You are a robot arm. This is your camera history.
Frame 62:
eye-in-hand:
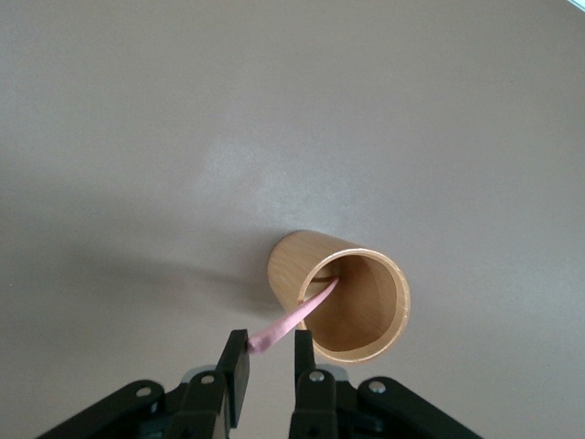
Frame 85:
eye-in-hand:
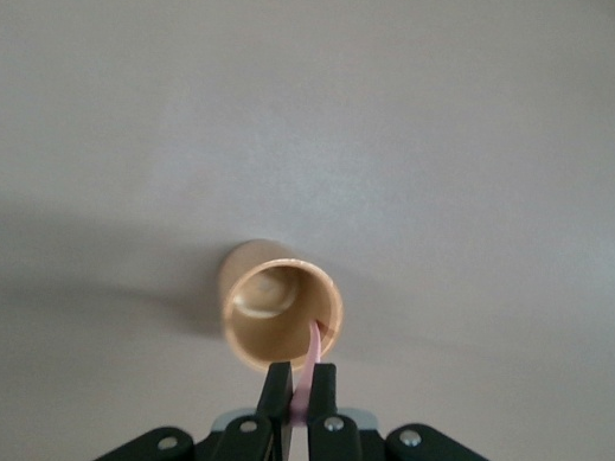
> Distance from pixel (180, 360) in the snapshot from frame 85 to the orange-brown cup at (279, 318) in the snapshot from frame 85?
around 9.7 cm
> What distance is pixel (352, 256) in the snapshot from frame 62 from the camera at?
around 31.2 cm
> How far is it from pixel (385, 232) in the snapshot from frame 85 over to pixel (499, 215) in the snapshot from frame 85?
around 12.7 cm
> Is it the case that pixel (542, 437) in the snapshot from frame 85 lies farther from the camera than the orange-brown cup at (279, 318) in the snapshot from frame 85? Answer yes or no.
yes
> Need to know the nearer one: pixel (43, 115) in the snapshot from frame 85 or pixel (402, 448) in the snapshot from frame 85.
pixel (402, 448) in the snapshot from frame 85
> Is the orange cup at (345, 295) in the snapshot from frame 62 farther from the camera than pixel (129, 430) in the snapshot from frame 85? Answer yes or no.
no
